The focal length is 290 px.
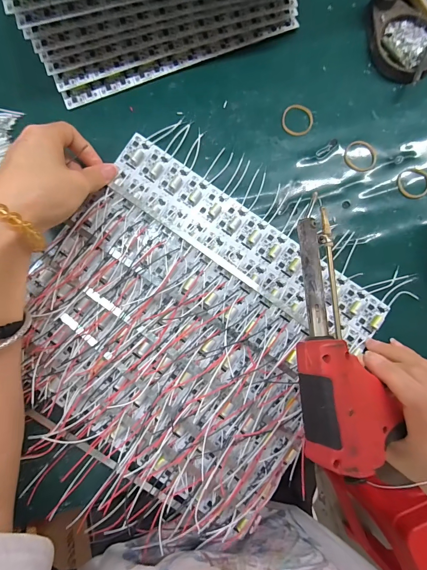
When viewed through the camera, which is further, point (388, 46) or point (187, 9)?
point (388, 46)

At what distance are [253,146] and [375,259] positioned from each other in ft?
0.526

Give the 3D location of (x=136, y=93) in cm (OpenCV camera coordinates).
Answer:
(-7.7, -19.0, 29.1)

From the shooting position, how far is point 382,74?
30.2 centimetres

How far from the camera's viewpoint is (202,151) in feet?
0.937

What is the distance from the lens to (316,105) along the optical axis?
296 mm

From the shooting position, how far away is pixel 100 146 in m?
0.287

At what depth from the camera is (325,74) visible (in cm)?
30.1

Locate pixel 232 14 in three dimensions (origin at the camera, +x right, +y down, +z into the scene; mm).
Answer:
(18, -258, 282)

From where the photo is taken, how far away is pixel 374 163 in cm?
28.8

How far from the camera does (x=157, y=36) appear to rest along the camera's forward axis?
0.277 meters

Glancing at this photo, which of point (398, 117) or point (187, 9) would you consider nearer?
point (187, 9)

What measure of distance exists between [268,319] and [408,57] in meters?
0.301

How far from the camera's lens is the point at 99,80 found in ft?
0.944

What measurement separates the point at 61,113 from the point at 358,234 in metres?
0.311

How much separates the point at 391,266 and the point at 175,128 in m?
0.246

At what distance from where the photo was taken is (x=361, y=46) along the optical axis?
0.995ft

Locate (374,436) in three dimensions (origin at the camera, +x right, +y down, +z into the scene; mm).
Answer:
(108, 102, 196)

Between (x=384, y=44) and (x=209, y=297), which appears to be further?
(x=384, y=44)

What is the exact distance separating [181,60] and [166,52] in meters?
0.016

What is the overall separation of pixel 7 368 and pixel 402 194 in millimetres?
376
